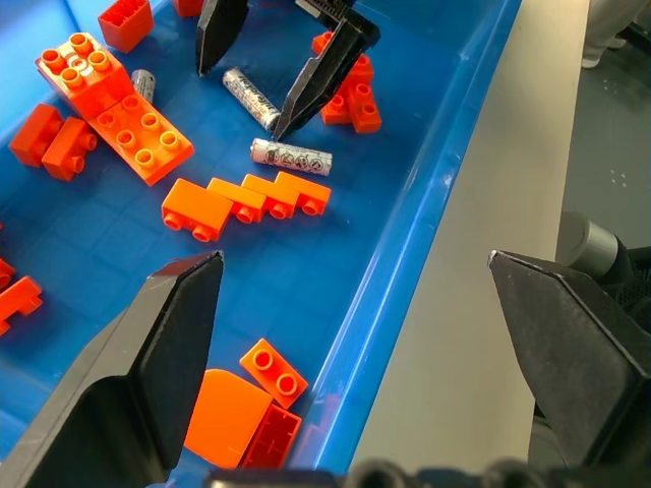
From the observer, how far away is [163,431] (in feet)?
0.22

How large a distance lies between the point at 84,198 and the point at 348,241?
133 millimetres

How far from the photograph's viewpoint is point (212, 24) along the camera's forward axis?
0.22m

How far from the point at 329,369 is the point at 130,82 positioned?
17.1cm

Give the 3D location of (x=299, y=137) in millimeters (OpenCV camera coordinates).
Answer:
(-15, -63, 233)

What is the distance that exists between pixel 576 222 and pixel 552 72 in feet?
0.56

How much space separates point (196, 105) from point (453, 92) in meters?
0.16

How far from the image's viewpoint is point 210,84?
239 mm

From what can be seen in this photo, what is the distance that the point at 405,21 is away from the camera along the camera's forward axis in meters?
0.28

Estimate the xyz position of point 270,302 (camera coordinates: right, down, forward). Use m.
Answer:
(-0.026, 0.027, 0.192)

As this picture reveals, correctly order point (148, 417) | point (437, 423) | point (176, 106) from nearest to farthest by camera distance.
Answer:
1. point (148, 417)
2. point (437, 423)
3. point (176, 106)

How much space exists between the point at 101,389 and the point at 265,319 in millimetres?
132

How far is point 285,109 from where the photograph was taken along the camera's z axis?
0.21 meters

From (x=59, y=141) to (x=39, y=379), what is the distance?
4.31 inches

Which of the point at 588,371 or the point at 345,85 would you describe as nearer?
the point at 588,371

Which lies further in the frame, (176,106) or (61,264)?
(176,106)

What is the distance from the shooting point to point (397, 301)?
0.465ft

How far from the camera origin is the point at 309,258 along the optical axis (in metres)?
0.20

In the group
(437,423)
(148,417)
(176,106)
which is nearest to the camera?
(148,417)

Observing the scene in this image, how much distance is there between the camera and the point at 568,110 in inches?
11.24

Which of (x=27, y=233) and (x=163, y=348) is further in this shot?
(x=27, y=233)

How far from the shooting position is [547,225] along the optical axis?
9.37 inches

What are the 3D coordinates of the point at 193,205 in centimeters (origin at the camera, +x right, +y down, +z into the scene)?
(-6.2, -1.9, 18.9)
